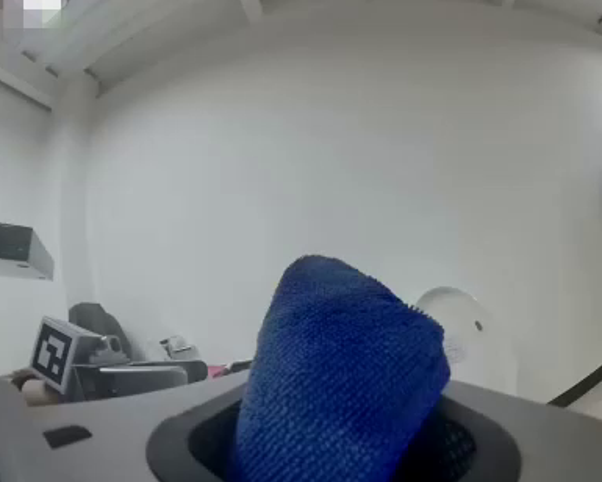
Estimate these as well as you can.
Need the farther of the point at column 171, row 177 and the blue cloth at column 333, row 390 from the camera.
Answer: The point at column 171, row 177.
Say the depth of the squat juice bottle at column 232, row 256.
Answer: Squat juice bottle not visible.
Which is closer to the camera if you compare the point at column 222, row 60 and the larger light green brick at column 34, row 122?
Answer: Not found.
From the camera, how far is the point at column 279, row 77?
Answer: About 978 millimetres.
